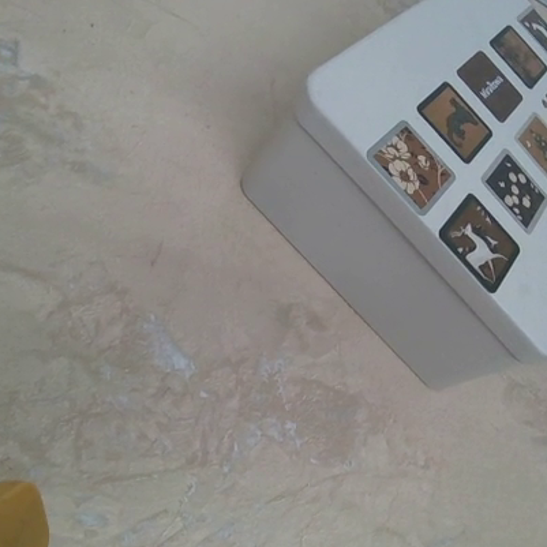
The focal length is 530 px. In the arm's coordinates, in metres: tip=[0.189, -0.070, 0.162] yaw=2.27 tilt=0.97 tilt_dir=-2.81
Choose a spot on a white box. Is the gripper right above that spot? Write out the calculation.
White box: pixel (464, 236)
Spot straight below the gripper: (125, 523)
Offset right in the picture ≈ 0.121 m
Offset up in the picture ≈ 0.124 m
Picture right, in the arm's axes = (cos(yaw), sin(yaw)) = (cos(2.27), sin(2.27)) = (-0.644, 0.765)
Picture up, in the arm's axes = (-sin(yaw), cos(yaw)) = (-0.765, -0.644)
Move = offset right × picture right + offset up × picture up = 0.121 × (-0.644, 0.765) + 0.124 × (-0.765, -0.644) = (-0.173, 0.013) m
Goal = tip + move = (0.189, -0.070) + (-0.173, 0.013) = (0.016, -0.057) m
Distance to move = √((-0.173)² + 0.013²) = 0.173 m
Lined up (within 0.02 m)? 0.173 ≥ 0.02, so no
